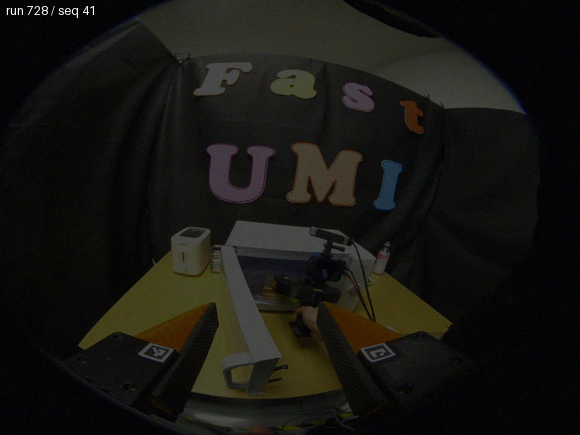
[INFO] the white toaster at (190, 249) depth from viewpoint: 61 centimeters
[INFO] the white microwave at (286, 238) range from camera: 56 centimeters
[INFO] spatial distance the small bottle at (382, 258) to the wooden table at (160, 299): 91 centimeters
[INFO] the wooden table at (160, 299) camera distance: 45 centimeters
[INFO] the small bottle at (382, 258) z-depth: 82 centimeters
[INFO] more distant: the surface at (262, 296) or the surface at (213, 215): the surface at (213, 215)
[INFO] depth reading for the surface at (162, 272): 60 centimeters
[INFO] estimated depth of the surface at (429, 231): 91 centimeters
